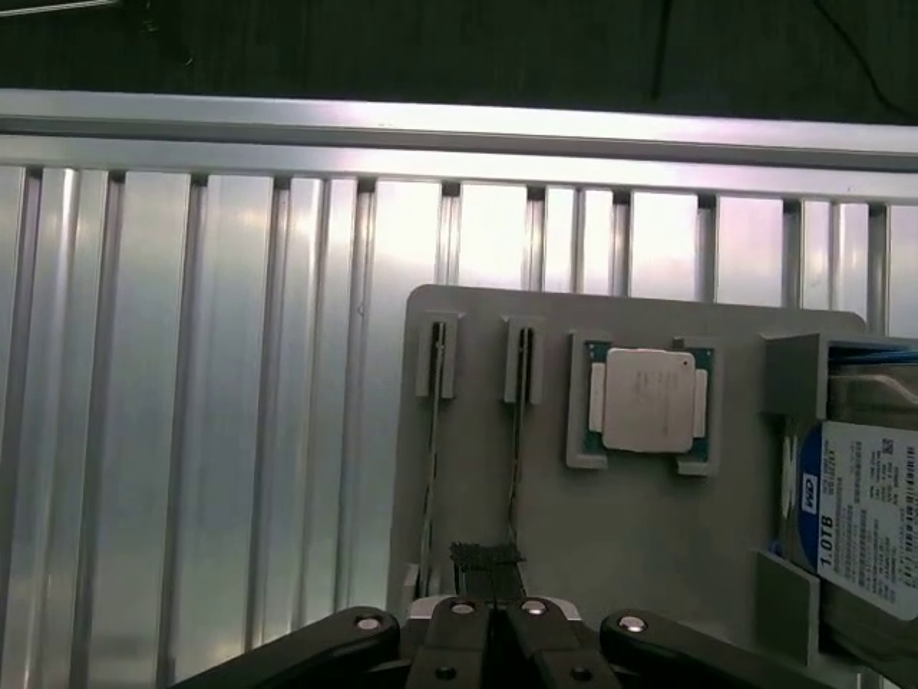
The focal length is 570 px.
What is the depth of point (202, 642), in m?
0.25
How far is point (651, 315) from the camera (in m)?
0.25
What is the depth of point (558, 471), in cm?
24.6
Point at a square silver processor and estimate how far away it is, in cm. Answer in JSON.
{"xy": [649, 419], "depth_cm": 23.5}
